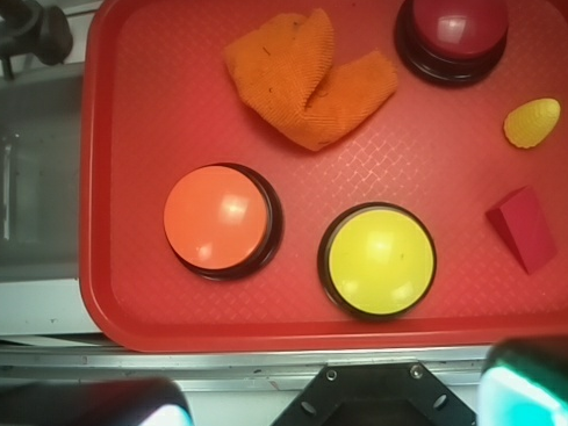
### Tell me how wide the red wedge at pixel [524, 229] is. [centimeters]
3.5

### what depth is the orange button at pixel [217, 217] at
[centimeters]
24.9

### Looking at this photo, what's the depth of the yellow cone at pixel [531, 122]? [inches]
10.7

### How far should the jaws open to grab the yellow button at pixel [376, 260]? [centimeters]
7.8

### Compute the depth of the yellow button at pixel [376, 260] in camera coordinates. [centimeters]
25.2

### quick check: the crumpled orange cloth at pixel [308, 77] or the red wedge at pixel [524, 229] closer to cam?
crumpled orange cloth

